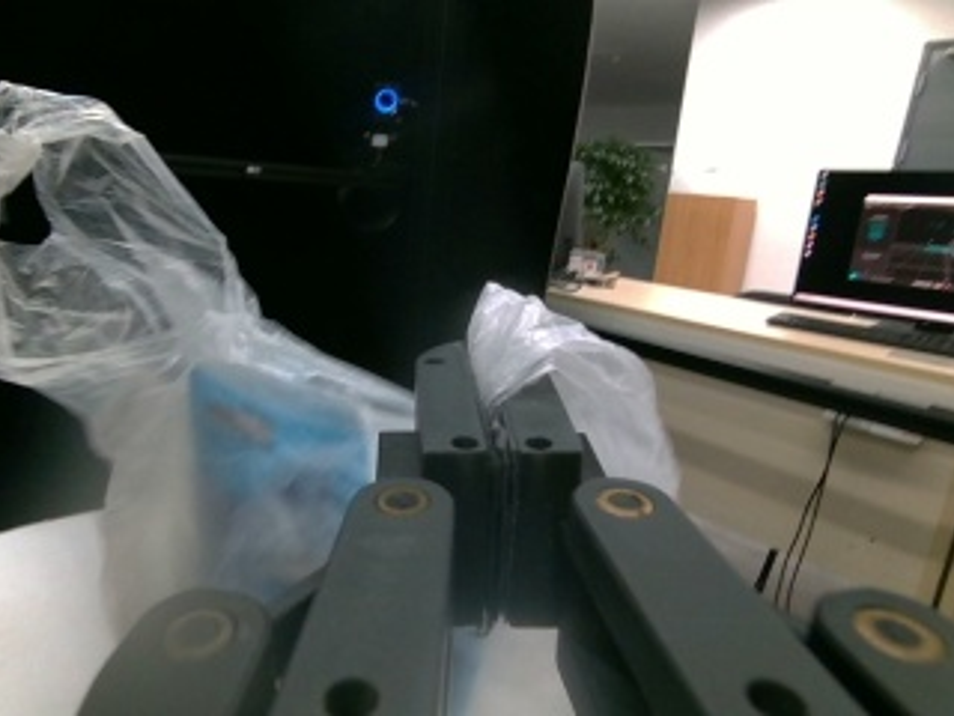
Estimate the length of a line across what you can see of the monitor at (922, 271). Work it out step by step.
Real size ≈ 36.4 cm
Edges: (920, 327), (927, 172)
Size in pixels = sqrt((927 - 920)^2 + (327 - 172)^2) = 155 px
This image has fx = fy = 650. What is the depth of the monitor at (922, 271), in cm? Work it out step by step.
Distance = focal length * real size / size in pixels = 650 * 36.4 / 155 = 152.6 cm
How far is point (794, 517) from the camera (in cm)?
146.4
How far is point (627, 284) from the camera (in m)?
2.163
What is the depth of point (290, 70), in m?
1.630
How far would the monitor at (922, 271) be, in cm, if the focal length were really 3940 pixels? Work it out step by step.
Distance = focal length * real size / size in pixels = 3940 * 36.4 / 155 = 925.3 cm
